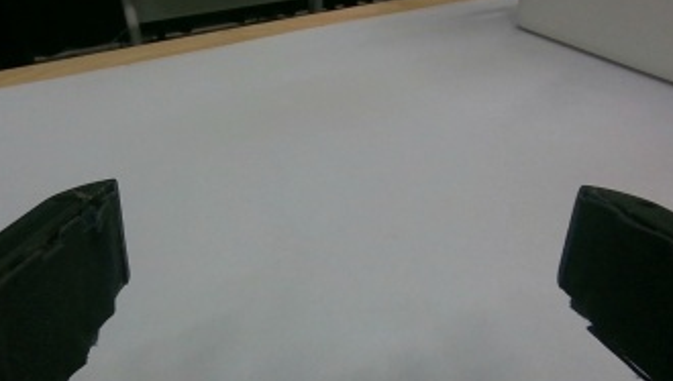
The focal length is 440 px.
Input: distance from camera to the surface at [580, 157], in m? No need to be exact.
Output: That's 0.29 m.
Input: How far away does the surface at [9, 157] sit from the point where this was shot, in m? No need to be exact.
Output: 0.26 m.
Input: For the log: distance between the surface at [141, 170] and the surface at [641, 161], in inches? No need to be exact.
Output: Close to 12 in.
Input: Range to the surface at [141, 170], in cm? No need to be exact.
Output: Maybe 26 cm.
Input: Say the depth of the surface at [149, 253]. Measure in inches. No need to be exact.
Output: Close to 8 in.
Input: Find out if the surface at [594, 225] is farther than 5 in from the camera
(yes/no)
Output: no
